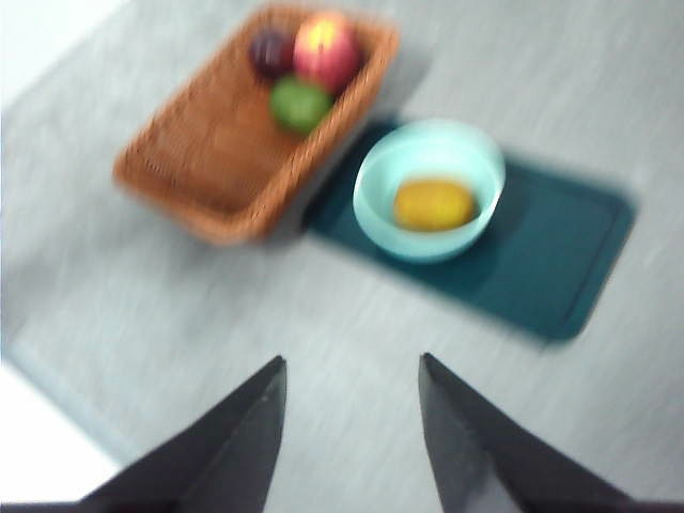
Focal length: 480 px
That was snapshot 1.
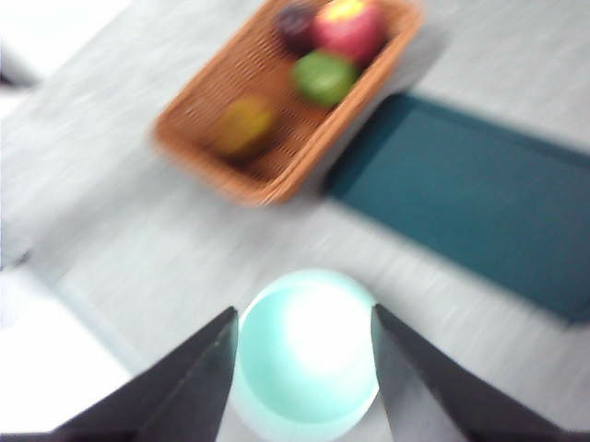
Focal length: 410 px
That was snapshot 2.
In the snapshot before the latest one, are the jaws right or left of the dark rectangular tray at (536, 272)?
left
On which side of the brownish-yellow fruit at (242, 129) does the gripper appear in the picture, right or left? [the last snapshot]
right
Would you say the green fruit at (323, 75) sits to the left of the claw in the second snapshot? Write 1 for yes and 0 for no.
0
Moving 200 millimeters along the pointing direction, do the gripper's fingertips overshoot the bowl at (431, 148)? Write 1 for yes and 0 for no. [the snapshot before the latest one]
0
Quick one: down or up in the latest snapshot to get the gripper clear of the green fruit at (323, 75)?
down
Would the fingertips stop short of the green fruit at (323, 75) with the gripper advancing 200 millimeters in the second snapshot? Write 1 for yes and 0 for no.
1
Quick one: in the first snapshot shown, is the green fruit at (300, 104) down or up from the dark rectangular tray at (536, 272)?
up
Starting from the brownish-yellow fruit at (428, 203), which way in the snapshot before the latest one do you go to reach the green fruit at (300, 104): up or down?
up
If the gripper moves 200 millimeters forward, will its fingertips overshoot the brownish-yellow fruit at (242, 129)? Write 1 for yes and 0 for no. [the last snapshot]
0
